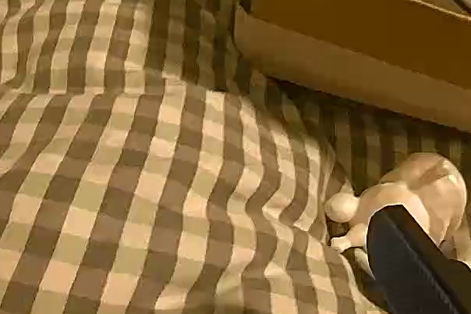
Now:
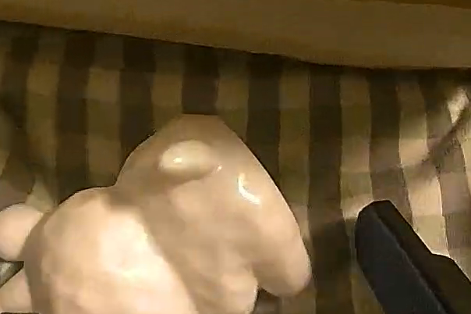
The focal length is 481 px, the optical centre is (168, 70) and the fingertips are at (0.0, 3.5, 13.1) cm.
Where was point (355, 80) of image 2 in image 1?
out of view
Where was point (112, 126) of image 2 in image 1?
[377, 157]
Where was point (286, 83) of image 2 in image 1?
[452, 145]
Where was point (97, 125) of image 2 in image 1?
[371, 155]
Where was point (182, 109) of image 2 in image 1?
[409, 152]
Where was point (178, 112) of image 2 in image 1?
[409, 153]
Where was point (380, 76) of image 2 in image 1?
out of view
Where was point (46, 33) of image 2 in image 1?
[339, 106]
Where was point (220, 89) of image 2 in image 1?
[422, 145]
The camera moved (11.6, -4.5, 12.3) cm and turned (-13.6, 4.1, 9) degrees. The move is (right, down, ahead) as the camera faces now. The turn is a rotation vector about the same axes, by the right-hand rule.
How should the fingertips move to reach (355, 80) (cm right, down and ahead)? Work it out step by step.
Match in image 1: out of view, so can't triangulate
Estimated depth ≈ 13.8 cm
Right of the camera ≈ 5.7 cm
Down from the camera ≈ 0.3 cm
From the fingertips = (right, down, depth) - fingertips = (5.7, 0.3, 13.8) - (0.0, 3.5, 13.1) = (5.7, -3.2, 0.7) cm
Between the fingers? no
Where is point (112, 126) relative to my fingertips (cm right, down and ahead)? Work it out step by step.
Match in image 1: (377, 157)
Lens distortion: too large to triangulate
Estimated depth ≈ 13.6 cm
Right of the camera = (x - centre x) · depth / focal length = (112 - 168) · 13.6 / 481 = -1.6 cm
Down from the camera = (y - centre y) · depth / focal length = (126 - 70) · 13.6 / 481 = 1.6 cm
From the fingertips = (right, down, depth) - fingertips = (-1.6, 1.6, 13.6) - (0.0, 3.5, 13.1) = (-1.6, -1.9, 0.5) cm
Between the fingers? maybe
